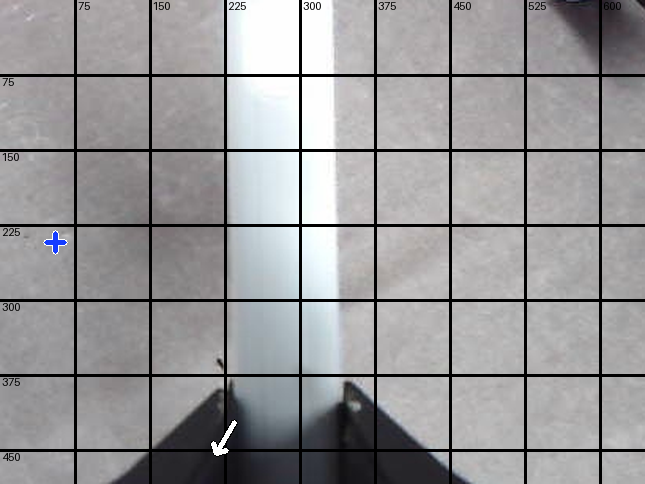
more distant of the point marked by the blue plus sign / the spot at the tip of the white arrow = point marked by the blue plus sign
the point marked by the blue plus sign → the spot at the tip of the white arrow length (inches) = 10.2
